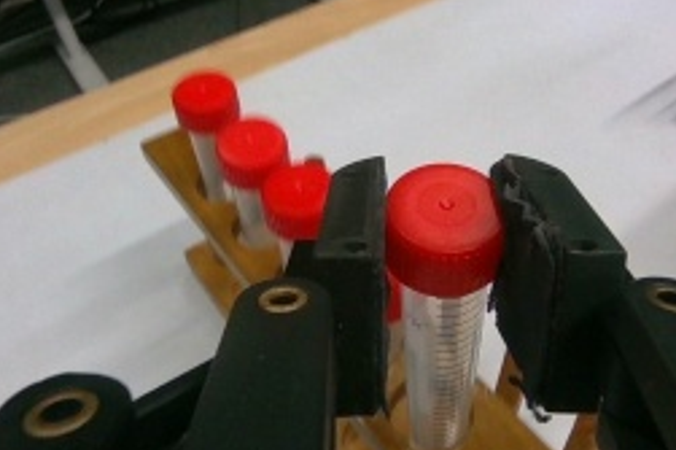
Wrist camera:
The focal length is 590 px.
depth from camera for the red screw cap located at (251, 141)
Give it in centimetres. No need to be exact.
Somewhere near 17 cm.
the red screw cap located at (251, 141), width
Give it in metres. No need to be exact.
It's about 0.02 m across.
